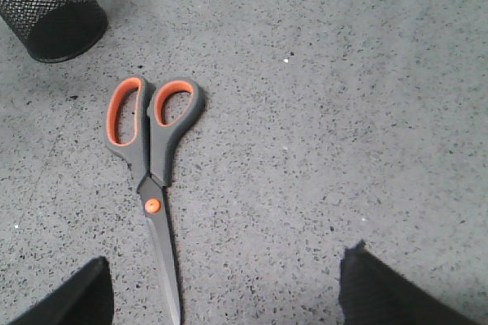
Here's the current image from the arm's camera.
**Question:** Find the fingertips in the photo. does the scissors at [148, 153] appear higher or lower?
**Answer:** Higher

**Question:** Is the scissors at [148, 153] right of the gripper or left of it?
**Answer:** Left

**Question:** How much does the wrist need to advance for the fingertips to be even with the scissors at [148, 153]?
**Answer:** 176 mm

